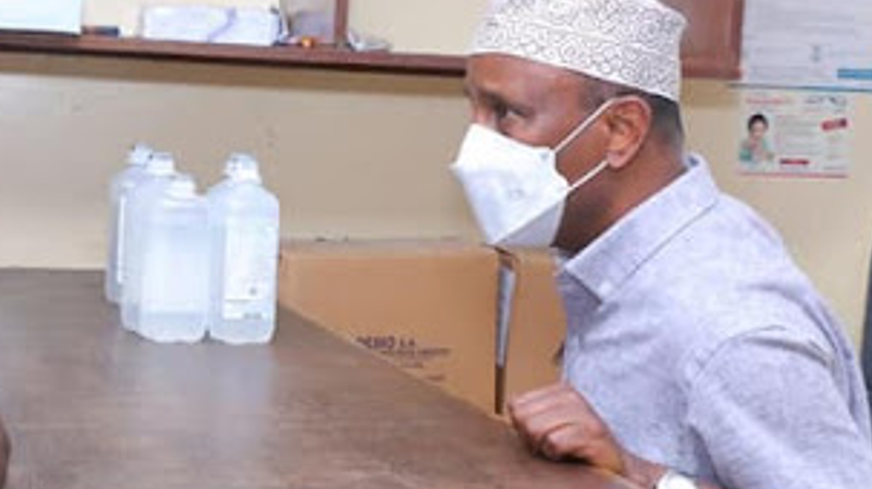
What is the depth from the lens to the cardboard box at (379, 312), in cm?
276.8
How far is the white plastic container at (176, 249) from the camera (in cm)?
224.0
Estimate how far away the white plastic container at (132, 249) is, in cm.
232.2
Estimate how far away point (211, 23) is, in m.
2.828
